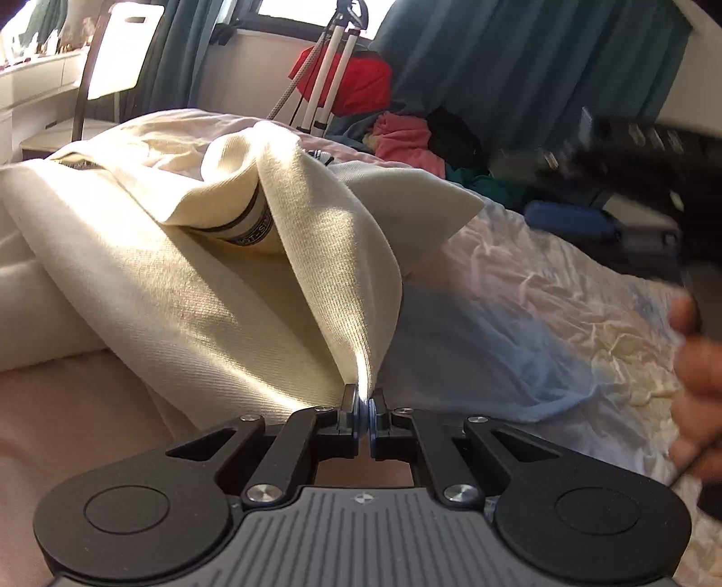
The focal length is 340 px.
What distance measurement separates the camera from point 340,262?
0.14 m

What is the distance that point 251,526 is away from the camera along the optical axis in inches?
1.97

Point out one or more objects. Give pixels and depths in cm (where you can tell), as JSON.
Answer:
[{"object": "bed sheet", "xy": [519, 316], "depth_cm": 38.8}, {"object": "cream garment", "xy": [194, 271]}]

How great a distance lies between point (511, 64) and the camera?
116.5cm

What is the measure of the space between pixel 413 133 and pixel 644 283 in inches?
41.89

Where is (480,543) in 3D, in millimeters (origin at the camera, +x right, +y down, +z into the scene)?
(20, 39, 45)

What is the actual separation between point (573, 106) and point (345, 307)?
192.5cm

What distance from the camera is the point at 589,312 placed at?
21.15 inches

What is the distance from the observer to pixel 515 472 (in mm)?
63

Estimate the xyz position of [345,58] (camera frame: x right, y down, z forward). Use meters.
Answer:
(-0.066, -0.922, 0.952)

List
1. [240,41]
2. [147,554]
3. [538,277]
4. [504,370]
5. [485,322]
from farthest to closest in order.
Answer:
[240,41]
[538,277]
[485,322]
[504,370]
[147,554]

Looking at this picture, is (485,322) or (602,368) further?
(602,368)

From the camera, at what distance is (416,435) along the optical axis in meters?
0.09

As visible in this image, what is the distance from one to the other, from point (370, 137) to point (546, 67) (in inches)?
39.97

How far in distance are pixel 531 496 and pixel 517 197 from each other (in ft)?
4.32

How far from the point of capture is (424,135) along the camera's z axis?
1252 mm

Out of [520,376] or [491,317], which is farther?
[491,317]

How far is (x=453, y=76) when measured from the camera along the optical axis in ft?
4.04
